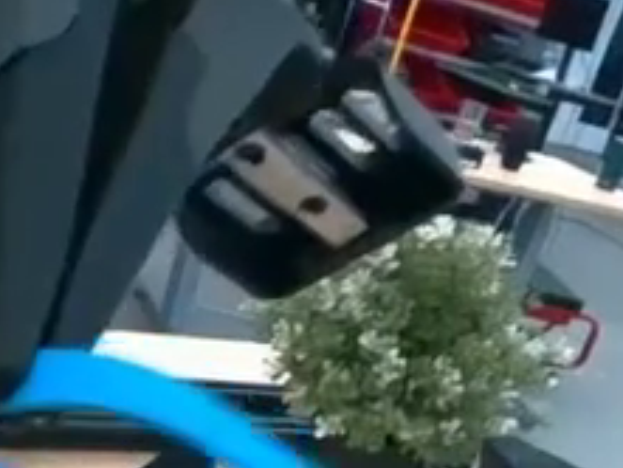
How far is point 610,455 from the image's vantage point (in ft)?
9.678

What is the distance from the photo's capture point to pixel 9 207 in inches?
3.91

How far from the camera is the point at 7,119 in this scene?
10.3 centimetres

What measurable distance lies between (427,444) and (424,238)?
12.0cm

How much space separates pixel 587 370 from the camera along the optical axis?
3680mm

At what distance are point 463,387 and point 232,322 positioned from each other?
244.5 cm

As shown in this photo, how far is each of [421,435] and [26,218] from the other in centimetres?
42.8

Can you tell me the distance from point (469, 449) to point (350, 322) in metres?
0.101

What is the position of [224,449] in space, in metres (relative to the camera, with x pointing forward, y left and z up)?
(0.102, 0.010, -0.025)

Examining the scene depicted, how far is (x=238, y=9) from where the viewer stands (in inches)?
5.52

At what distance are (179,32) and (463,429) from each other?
1.402 ft

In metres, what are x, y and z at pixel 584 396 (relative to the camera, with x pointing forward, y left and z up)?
(3.402, -1.008, -0.606)

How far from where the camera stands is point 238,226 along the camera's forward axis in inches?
7.75

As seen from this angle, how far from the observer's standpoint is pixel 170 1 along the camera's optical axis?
0.134 m

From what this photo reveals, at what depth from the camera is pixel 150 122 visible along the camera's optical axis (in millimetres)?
119

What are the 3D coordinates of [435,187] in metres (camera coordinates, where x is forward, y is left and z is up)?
(0.191, -0.025, 0.009)

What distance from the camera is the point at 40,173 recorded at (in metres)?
0.103
